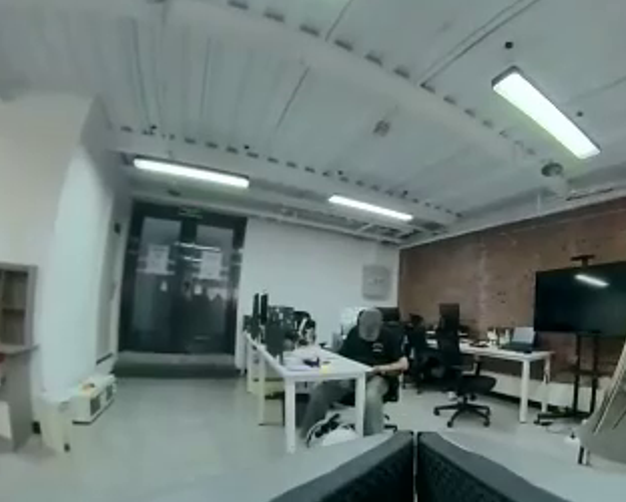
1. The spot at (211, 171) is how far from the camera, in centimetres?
About 319.3 centimetres.
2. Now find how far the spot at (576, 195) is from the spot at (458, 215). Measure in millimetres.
Somewhere around 2029 millimetres.
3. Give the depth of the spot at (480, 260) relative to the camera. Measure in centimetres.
I'd estimate 397.1 centimetres.
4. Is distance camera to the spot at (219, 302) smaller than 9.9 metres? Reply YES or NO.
YES
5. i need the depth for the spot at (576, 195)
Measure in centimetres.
262.8 centimetres from the camera.
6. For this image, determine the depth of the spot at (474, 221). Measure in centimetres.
It's 416.5 centimetres away.
